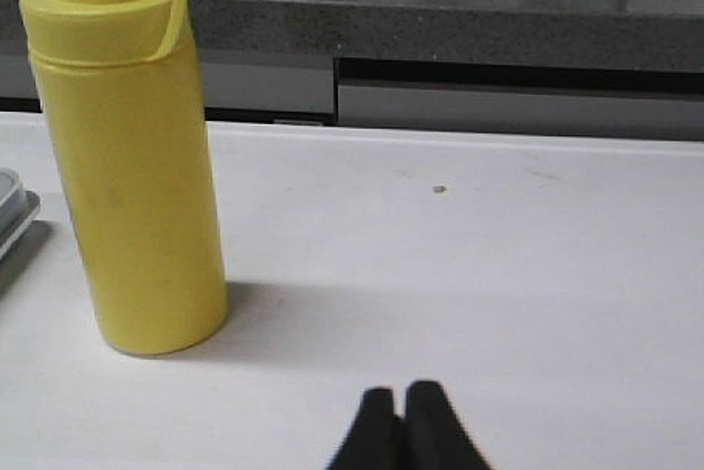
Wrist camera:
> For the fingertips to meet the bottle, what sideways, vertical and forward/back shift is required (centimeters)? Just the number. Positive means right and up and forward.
[-11, 3, 19]
